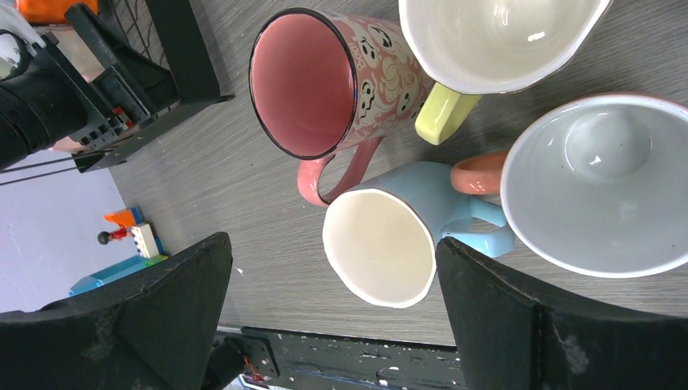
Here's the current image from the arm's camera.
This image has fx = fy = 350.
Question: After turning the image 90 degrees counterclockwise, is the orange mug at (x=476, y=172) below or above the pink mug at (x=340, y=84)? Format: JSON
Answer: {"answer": "above"}

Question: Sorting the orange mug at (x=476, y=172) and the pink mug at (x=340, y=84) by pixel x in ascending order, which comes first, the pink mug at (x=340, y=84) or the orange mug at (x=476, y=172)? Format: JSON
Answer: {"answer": "the pink mug"}

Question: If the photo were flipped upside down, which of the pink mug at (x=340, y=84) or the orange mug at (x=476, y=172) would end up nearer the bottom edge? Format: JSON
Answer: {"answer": "the pink mug"}

